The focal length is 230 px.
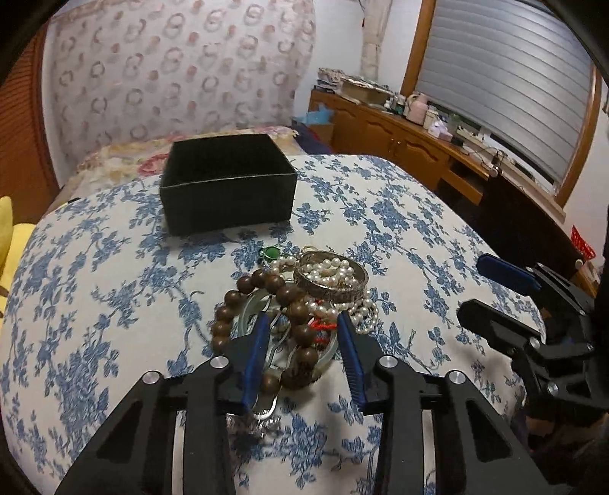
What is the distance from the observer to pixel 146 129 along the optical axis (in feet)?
4.533

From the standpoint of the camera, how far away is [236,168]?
29.4cm

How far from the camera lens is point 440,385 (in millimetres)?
65

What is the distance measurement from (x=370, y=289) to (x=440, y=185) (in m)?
1.304

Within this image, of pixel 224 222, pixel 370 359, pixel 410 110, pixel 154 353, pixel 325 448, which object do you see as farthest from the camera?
pixel 410 110

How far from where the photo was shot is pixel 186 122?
1.545 metres

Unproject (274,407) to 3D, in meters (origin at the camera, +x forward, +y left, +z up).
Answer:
(0.116, 0.017, -0.086)

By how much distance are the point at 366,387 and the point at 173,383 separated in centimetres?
6.8

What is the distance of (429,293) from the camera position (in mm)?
210

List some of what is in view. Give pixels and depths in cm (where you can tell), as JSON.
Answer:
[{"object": "open black box", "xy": [228, 190], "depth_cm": 19.4}, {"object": "brown wooden bead bracelet", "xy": [289, 301]}, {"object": "blue-flowered bedspread", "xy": [114, 305], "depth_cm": 14.4}]

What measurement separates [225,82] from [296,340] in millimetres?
2108

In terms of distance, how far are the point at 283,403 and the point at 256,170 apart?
0.284 m

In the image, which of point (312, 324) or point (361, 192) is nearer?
point (312, 324)

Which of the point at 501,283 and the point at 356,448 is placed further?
the point at 501,283

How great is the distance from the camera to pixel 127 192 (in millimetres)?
245

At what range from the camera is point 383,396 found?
64mm

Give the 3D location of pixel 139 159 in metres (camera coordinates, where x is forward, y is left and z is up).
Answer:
(0.884, 0.831, 0.499)

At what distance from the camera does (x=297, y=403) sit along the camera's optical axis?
12.8 cm
